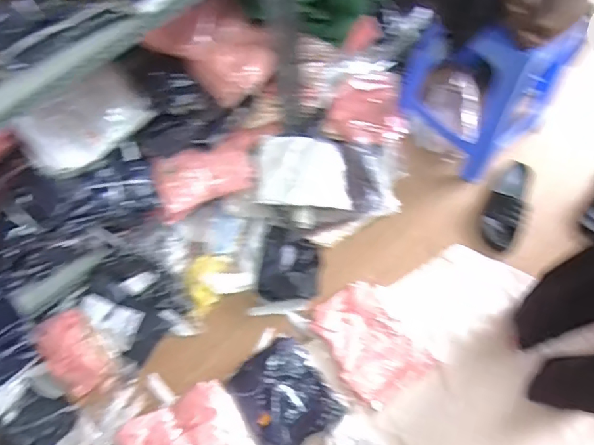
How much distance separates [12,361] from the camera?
1220 mm

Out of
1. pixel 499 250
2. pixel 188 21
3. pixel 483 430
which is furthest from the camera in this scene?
pixel 499 250

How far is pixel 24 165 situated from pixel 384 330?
35.70 inches

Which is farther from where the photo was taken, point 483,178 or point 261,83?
point 483,178

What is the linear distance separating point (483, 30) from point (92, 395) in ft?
4.069

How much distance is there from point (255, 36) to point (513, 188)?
0.830m

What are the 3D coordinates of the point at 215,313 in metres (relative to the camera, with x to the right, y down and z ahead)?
(-0.210, 0.237, 1.345)

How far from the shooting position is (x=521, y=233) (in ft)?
4.495

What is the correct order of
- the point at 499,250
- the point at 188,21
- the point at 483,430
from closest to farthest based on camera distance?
1. the point at 188,21
2. the point at 483,430
3. the point at 499,250

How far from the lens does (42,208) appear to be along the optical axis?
1103 millimetres

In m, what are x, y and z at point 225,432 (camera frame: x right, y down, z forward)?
(-0.159, 0.465, 1.144)

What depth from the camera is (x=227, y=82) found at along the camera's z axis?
1145 millimetres

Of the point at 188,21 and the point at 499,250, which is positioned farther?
the point at 499,250

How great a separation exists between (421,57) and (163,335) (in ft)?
3.349

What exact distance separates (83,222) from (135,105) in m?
0.291

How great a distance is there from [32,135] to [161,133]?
26.7 centimetres

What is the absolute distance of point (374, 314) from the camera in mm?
1316

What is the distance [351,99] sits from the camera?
5.133ft

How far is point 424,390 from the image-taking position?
4.083ft

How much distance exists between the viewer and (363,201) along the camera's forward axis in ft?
4.657

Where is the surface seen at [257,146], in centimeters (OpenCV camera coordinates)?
(-10.6, -20.7, 140.9)

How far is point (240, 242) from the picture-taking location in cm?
141.5
